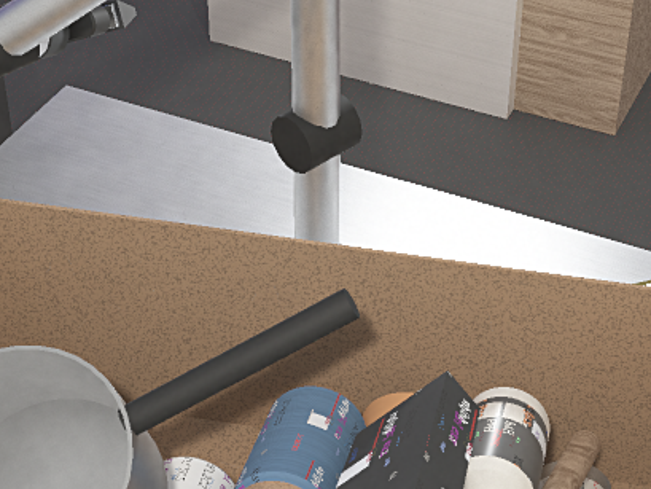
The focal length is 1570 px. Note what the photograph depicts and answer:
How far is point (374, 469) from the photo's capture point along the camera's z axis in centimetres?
106.5

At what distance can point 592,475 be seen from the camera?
125.7cm

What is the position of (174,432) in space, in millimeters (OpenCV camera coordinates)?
(-132, 164, 1379)

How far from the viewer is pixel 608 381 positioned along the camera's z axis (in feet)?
4.137

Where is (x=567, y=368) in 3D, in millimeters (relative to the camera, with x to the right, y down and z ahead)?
(195, 100, 1262)

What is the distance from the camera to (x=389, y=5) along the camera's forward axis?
2.933 metres

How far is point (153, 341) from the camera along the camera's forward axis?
134.2 centimetres

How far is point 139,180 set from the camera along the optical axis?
1.662 meters

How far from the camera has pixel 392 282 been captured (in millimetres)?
1243

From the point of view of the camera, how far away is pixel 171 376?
4.479 ft

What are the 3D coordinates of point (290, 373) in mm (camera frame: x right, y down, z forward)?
(-29, 109, 1332)

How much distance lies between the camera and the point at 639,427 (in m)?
1.286
